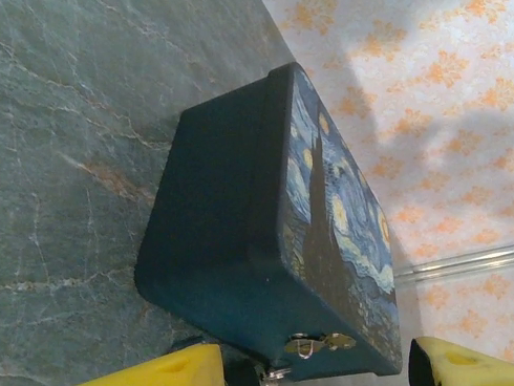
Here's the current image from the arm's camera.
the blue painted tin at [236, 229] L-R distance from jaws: 3.3 cm left.
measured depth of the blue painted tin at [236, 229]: 16.4 cm.
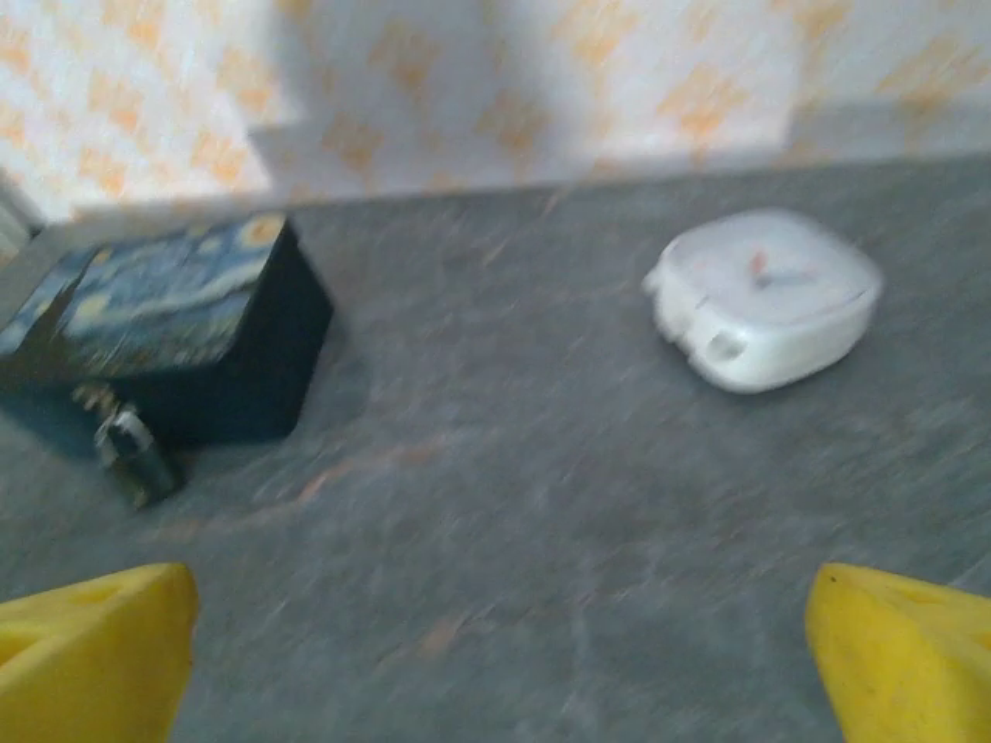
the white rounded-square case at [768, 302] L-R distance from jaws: 12.7 cm right.
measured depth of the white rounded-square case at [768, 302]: 28.9 cm.
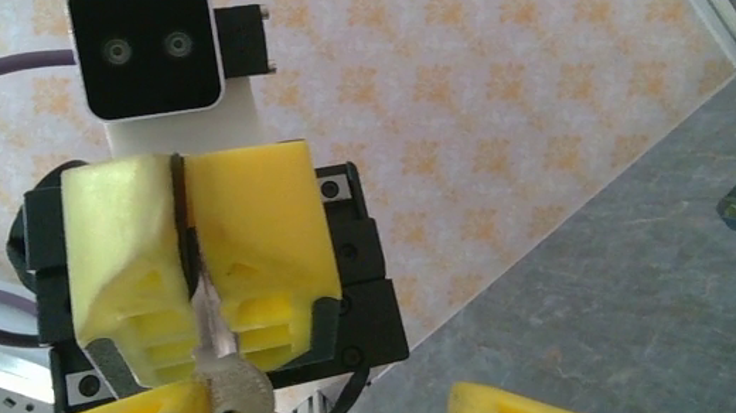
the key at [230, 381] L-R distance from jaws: 2.1 cm left.
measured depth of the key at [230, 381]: 11.8 cm.
